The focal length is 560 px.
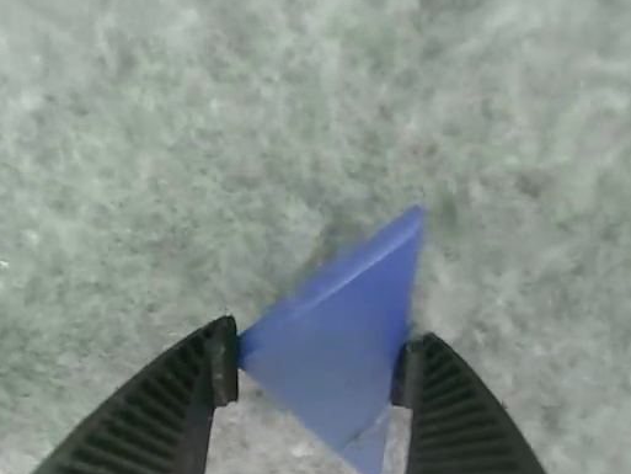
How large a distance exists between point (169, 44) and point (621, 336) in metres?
0.124

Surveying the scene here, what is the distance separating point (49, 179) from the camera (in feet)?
0.391

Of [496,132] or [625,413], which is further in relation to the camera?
[625,413]

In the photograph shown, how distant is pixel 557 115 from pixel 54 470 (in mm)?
111

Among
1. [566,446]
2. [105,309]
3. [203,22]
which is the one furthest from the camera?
[566,446]

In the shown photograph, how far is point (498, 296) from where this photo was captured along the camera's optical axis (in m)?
0.135

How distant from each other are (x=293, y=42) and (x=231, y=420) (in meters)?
0.098

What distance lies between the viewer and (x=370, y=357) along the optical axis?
0.122m

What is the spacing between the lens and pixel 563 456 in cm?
15.8

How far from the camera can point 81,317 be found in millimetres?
134

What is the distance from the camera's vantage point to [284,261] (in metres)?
0.129

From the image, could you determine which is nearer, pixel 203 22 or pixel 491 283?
pixel 203 22

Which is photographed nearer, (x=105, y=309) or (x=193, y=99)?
(x=193, y=99)

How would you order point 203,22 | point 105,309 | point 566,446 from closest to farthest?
1. point 203,22
2. point 105,309
3. point 566,446

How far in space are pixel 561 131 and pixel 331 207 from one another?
1.93 inches

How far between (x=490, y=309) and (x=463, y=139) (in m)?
0.043

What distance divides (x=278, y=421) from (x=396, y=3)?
106 millimetres

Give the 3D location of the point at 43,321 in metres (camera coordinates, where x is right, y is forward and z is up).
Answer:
(-0.067, 0.135, -0.021)

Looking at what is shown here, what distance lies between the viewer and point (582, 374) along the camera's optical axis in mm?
145

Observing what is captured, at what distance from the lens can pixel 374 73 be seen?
112 millimetres

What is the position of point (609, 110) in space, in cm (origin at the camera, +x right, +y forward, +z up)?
(5.8, 11.6, 2.5)

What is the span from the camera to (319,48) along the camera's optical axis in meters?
0.110

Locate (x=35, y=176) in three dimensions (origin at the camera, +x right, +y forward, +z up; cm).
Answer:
(-6.1, 11.9, 1.3)
